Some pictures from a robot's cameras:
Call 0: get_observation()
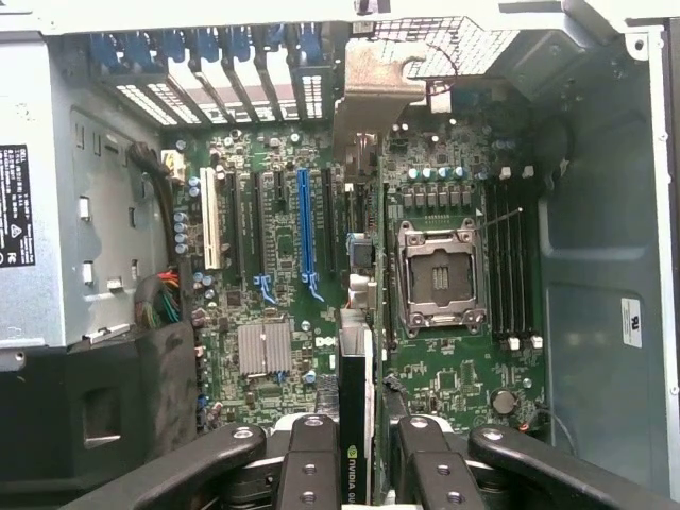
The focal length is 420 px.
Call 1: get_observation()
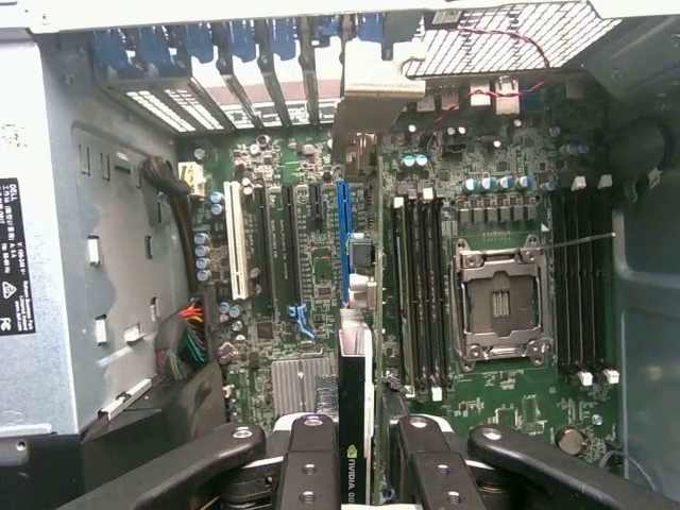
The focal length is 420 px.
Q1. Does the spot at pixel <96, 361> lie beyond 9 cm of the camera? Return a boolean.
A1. true

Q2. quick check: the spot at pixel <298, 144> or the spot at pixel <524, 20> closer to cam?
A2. the spot at pixel <524, 20>

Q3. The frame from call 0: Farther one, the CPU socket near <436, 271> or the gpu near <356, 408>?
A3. the CPU socket

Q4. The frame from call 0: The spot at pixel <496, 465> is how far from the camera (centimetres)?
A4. 9.2 cm

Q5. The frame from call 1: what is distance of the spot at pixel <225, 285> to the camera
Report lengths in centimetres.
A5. 31.5 cm

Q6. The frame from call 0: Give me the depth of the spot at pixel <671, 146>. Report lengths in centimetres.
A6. 22.5 cm

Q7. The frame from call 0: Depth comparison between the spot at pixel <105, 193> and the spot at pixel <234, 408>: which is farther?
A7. the spot at pixel <234, 408>

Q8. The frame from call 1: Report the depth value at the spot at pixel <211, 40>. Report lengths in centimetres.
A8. 19.6 cm

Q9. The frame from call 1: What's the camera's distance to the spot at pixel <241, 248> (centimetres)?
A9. 30.6 cm

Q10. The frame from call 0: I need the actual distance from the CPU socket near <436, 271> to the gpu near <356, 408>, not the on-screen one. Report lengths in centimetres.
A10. 25.8 cm

